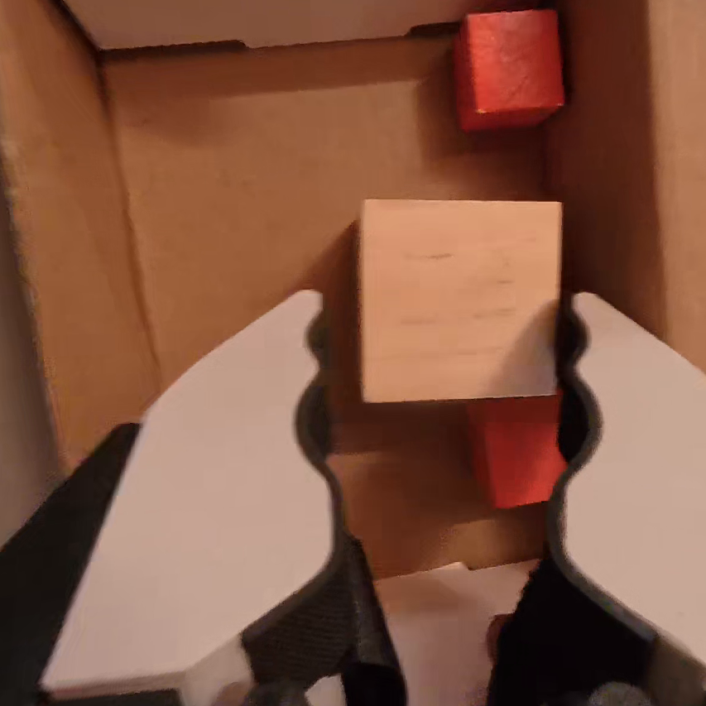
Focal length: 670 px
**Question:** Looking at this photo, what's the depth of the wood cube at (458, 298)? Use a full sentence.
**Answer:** The camera sees the wood cube at (458, 298) at a depth of 0.128 meters.

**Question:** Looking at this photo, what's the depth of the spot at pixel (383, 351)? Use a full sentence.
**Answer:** The camera sees the spot at pixel (383, 351) at a depth of 0.129 meters.

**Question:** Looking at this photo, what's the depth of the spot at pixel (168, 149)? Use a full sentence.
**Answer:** The camera sees the spot at pixel (168, 149) at a depth of 0.163 meters.

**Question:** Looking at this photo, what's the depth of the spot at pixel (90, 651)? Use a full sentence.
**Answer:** The camera sees the spot at pixel (90, 651) at a depth of 0.069 meters.

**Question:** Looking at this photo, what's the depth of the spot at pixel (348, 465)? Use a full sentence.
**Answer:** The camera sees the spot at pixel (348, 465) at a depth of 0.171 meters.

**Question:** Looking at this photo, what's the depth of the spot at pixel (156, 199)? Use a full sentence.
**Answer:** The camera sees the spot at pixel (156, 199) at a depth of 0.164 meters.

